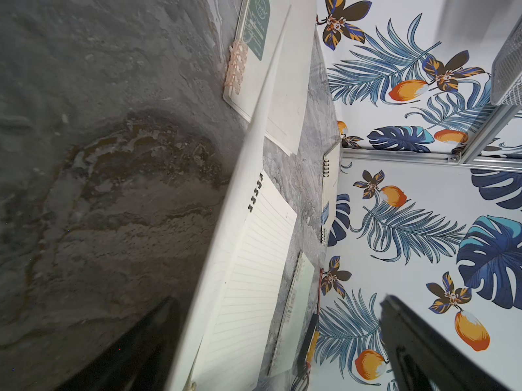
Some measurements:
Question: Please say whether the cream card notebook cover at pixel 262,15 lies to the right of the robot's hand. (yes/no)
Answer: No

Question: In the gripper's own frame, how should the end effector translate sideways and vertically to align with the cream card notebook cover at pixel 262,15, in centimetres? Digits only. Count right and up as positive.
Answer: -2.3, 13.7

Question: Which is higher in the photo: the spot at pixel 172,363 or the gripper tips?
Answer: The gripper tips

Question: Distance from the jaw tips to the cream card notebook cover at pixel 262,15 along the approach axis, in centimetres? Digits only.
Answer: 23.9

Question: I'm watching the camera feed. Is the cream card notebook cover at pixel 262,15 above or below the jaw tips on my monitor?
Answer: Above

